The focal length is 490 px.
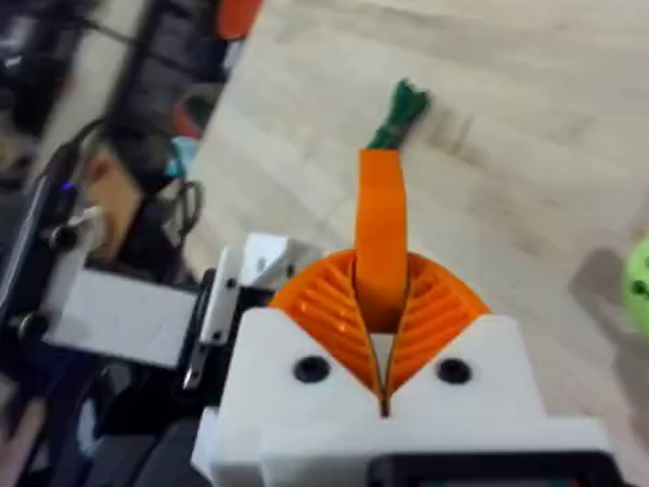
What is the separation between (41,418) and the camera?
1.473m

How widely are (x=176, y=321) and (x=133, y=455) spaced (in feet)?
0.543

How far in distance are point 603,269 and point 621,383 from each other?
80mm

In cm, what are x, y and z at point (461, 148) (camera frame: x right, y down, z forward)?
(13.5, -9.4, 47.5)

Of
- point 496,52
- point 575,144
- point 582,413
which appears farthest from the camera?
point 496,52

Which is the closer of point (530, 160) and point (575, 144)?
point (575, 144)

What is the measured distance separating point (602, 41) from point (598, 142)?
9.2 cm

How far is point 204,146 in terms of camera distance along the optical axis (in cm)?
92.7

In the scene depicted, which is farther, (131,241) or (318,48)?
(131,241)

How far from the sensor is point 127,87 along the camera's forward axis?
194.4cm

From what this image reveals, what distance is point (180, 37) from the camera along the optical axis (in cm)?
303.1

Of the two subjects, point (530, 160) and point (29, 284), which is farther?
point (530, 160)

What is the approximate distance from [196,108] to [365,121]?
58.9 centimetres

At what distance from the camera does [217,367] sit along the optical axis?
1.240 feet

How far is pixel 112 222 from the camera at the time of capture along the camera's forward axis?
143.5 centimetres

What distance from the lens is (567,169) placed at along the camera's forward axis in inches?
15.20

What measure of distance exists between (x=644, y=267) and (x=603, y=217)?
60 mm

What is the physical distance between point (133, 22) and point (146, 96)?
880 millimetres

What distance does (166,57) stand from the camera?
9.853 ft

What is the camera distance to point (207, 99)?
1.075 m

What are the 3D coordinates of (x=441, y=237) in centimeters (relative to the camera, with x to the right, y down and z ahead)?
(11.2, -0.6, 46.7)

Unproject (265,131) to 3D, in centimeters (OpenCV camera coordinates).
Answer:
(-8.9, -17.2, 77.2)

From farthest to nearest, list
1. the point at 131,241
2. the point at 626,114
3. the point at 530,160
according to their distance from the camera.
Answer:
the point at 131,241 > the point at 530,160 > the point at 626,114
